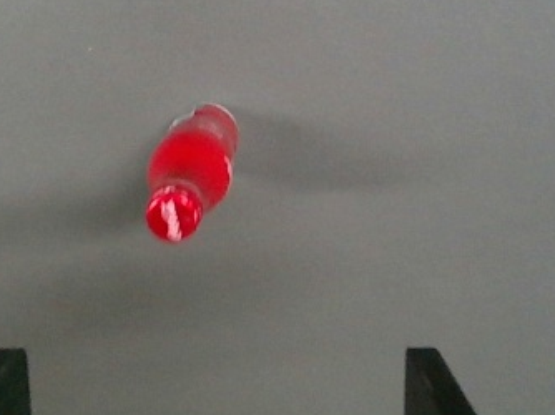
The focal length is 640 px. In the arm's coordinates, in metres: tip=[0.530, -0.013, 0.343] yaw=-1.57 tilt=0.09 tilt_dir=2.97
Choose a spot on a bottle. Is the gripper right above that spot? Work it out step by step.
Bottle: at (191, 168)
Where the gripper would land: (245, 113)
Offset right in the picture ≈ -0.026 m
Offset up in the picture ≈ -0.005 m
Picture right, in the arm's axes = (cos(yaw), sin(yaw)) = (cos(-1.57), sin(-1.57)) = (0.001, -1.000)
Picture up, in the arm's axes = (-sin(yaw), cos(yaw)) = (1.000, 0.001)
Move = offset right × picture right + offset up × picture up = -0.026 × (0.001, -1.000) + (-0.005) × (1.000, 0.001) = (-0.005, 0.026) m
Goal = tip + move = (0.530, -0.013) + (-0.005, 0.026) = (0.525, 0.013) m
Distance to move = √((-0.005)² + 0.026²) = 0.026 m
Lined up (within 0.02 m)? 0.026 ≥ 0.02, so no
